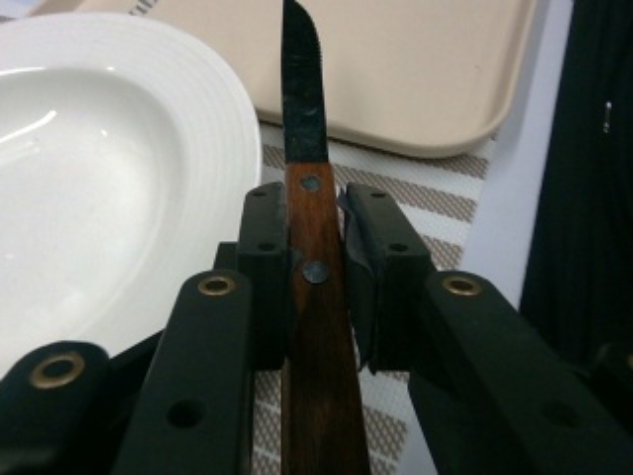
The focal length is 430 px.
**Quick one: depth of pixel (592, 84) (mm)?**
I'd estimate 207 mm.

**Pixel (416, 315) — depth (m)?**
Estimated at 0.079 m.

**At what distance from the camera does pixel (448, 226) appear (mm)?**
The depth is 172 mm.

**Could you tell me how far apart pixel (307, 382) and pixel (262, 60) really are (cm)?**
About 18.8 cm, straight-line.

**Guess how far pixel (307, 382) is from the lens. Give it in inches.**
I'd estimate 3.3 in.

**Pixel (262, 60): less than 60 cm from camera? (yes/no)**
yes

